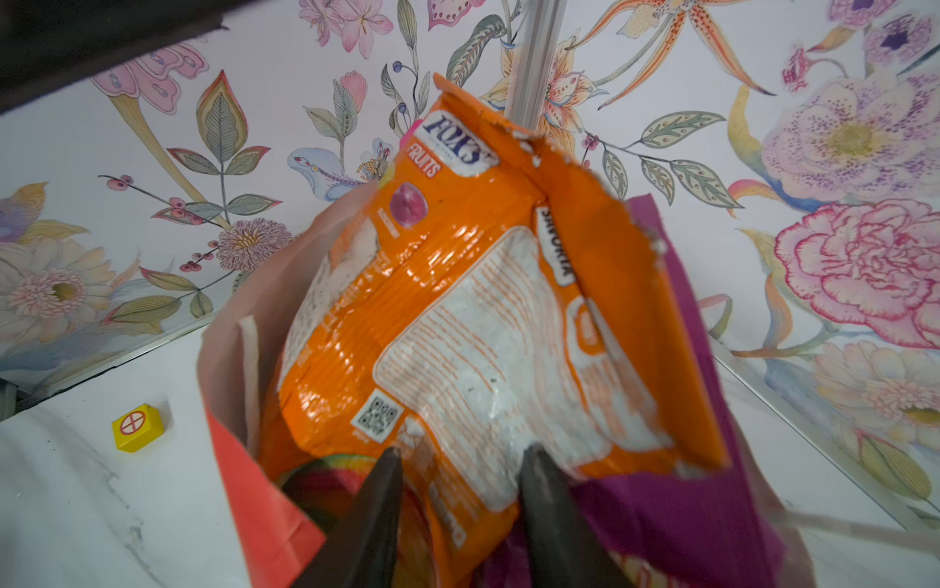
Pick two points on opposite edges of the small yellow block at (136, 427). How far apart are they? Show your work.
Physical span: about 3.3 cm
Edge pixels: (128, 413), (146, 444)
Span in pixels = sqrt((146 - 128)^2 + (444 - 413)^2) = 36 px
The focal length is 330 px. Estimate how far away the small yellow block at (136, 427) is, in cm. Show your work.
Distance = focal length * physical span / span in pixels = 330 * 3.3 / 36 = 30.2 cm
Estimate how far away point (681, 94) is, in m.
0.371
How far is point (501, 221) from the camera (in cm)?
9.3
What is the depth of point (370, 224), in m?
0.103
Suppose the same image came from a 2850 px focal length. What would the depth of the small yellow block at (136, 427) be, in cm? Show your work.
Distance = focal length * physical span / span in pixels = 2850 * 3.3 / 36 = 261.2 cm
